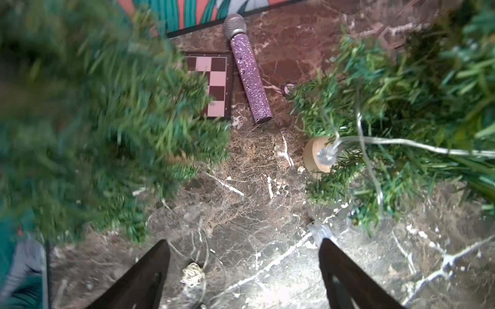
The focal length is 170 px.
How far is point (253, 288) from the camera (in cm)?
30.3
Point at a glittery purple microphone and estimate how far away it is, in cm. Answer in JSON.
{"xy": [234, 24], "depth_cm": 37.2}
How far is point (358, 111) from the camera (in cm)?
13.2
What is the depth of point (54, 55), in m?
0.090
